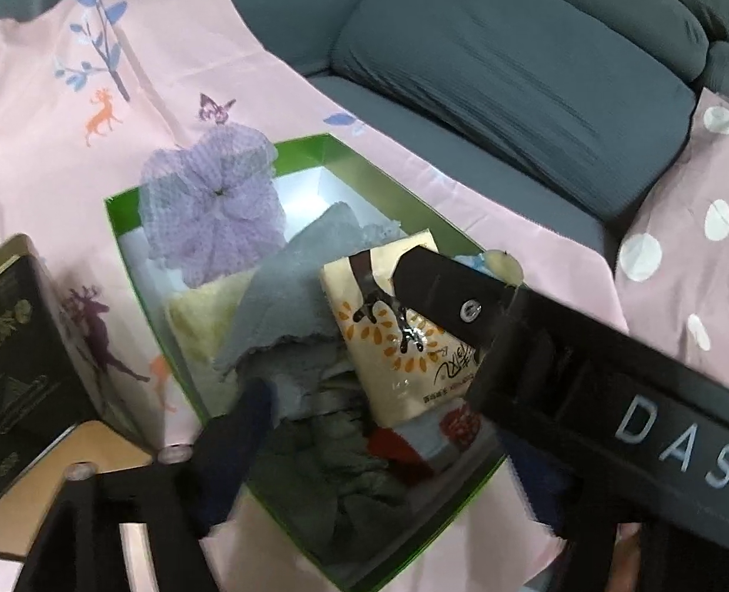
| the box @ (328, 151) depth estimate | 31 centimeters. |
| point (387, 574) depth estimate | 10 centimeters. |
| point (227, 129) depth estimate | 22 centimeters. |
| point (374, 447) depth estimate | 17 centimeters. |
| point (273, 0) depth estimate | 51 centimeters. |
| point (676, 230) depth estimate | 37 centimeters. |
